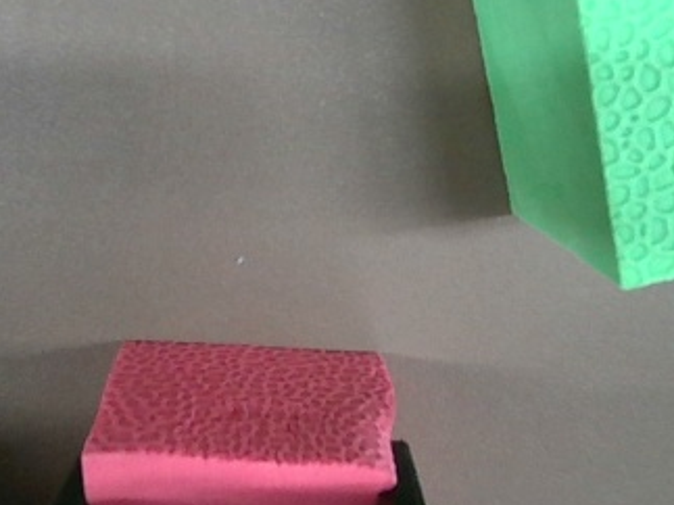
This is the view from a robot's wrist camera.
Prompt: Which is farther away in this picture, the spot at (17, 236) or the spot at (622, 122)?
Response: spot at (17, 236)

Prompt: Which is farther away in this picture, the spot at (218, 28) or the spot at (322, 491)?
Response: spot at (218, 28)

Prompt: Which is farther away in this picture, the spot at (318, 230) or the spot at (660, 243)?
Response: spot at (318, 230)

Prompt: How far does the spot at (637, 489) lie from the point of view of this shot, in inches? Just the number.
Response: 8.2

